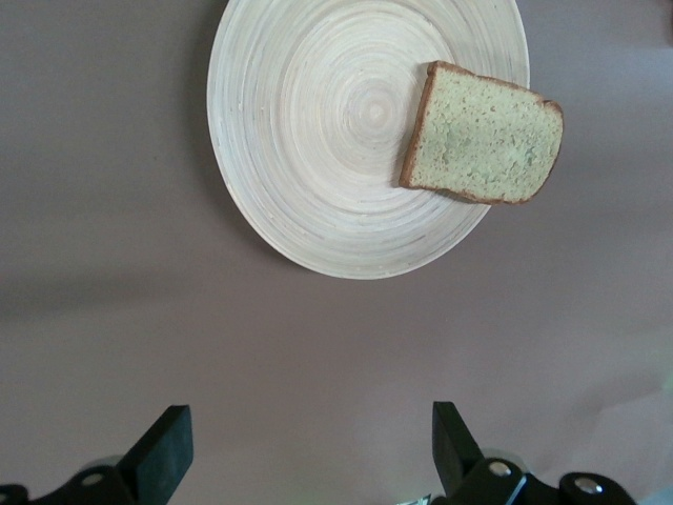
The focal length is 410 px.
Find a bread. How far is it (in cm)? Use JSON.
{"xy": [487, 134], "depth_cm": 38.3}
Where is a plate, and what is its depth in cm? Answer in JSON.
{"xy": [317, 83], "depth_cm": 34.9}
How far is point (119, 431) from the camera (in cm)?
40.6
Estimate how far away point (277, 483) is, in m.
0.506
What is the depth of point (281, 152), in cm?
35.2
